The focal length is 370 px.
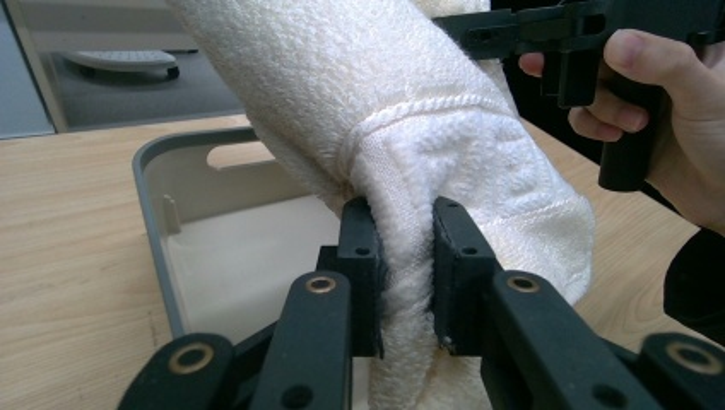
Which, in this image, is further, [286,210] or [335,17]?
[286,210]

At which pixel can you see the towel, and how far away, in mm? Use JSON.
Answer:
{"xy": [445, 171], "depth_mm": 109}

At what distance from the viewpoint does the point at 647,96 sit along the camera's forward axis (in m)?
0.19

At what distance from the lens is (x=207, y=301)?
28.2cm

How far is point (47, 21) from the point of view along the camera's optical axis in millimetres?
1030

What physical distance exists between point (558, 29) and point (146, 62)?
1858 millimetres

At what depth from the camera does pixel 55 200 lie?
1.084 feet

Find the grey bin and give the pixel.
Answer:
(163, 212)

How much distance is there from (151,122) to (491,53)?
1.55 meters

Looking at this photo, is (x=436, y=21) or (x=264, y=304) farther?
(x=264, y=304)

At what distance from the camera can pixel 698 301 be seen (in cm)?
23.5

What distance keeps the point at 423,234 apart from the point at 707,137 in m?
0.18

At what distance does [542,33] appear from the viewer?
177 mm

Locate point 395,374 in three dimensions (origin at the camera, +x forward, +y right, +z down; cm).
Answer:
(9.1, 0.8, 4.2)

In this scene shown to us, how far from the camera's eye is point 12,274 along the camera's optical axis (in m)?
0.27

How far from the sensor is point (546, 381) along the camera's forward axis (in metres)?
0.05

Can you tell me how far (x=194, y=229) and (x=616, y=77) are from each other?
0.33m

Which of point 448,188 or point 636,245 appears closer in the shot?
point 448,188

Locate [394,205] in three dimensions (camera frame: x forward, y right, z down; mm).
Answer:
(93, 8, 0)
